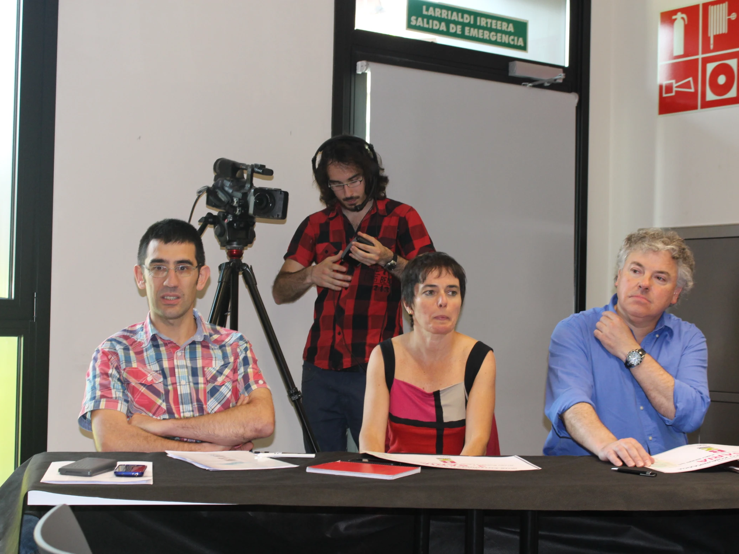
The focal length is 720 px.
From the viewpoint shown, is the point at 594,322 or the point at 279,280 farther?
the point at 279,280

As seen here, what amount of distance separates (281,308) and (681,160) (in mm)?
2049

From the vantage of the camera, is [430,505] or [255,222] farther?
[255,222]

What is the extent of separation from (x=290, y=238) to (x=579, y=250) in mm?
1614

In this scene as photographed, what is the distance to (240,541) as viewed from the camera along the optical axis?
151cm

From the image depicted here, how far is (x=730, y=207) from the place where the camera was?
3.22 m

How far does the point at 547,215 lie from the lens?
3.65m

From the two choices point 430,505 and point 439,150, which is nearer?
point 430,505

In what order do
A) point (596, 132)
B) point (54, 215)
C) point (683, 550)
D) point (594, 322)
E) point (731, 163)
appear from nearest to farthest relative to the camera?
point (683, 550), point (594, 322), point (54, 215), point (731, 163), point (596, 132)

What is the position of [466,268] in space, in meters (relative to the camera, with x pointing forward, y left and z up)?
(3.42, -0.46, 0.04)

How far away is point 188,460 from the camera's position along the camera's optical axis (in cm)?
147

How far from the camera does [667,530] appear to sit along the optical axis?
64.2 inches

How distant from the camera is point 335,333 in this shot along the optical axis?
2719 mm

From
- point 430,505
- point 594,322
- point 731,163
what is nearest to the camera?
point 430,505

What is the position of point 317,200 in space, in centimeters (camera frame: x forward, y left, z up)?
(314, 23, 33)

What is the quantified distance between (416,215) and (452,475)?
1.55 metres

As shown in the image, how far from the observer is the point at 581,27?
381 cm

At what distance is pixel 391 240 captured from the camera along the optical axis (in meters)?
2.76

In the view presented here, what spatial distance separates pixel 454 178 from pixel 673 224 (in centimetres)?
110

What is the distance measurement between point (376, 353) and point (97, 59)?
1.63 m

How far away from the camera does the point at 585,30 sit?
12.5 ft

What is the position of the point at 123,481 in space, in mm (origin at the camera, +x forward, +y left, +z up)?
(1272, 435, -361)

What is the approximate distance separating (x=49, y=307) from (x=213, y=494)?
174 cm
